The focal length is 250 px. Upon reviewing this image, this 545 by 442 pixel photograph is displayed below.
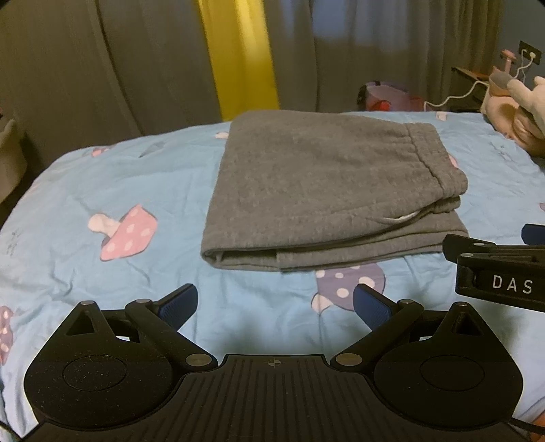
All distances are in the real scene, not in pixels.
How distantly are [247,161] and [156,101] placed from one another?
95.6 cm

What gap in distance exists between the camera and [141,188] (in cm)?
39.5

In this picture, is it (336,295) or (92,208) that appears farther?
(92,208)

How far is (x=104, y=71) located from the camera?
807 mm

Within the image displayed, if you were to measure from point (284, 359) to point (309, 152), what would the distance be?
31.5 cm

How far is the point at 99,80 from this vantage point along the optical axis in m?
0.830

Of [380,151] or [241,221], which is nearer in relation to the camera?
[241,221]

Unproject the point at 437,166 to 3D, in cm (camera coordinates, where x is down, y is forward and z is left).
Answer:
(-7.5, 27.0, -20.5)

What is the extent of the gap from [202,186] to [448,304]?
0.376 meters

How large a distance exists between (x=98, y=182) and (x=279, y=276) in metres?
0.426

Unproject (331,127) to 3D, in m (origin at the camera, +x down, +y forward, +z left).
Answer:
(-0.152, 0.368, -0.087)

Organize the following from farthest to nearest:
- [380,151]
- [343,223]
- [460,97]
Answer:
[460,97] → [380,151] → [343,223]

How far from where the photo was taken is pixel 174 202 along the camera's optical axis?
1.198 ft

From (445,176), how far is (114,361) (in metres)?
0.335

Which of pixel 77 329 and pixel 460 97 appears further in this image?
pixel 460 97

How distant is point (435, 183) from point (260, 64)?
0.973 m

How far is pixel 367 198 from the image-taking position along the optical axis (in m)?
0.274

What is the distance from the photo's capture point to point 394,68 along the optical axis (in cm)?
103.0

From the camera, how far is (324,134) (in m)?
0.358

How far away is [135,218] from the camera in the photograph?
1.153ft

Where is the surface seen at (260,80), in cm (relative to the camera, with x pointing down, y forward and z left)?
(-64.1, 99.5, 6.5)

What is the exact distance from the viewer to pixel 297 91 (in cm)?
104.2

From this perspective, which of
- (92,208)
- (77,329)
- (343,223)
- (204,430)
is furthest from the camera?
(92,208)
